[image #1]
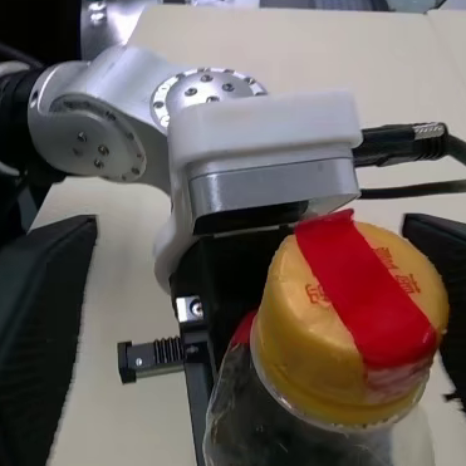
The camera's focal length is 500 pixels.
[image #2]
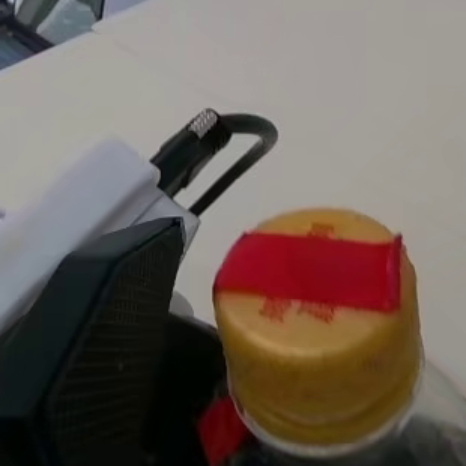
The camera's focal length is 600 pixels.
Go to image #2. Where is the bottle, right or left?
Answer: right
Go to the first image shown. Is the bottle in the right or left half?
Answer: right
